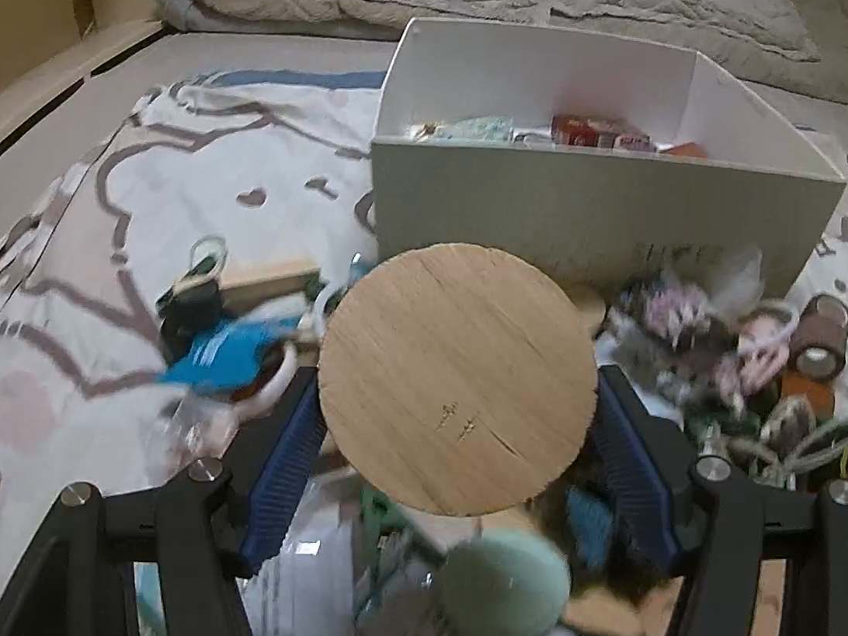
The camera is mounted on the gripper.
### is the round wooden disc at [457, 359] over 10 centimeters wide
No

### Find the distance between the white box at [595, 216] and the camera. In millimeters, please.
Somewhere near 246 millimeters.

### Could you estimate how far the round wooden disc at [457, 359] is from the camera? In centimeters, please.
The camera is 10.4 centimeters from the round wooden disc at [457, 359].

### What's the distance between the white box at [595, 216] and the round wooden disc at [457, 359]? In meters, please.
0.166 meters or so.

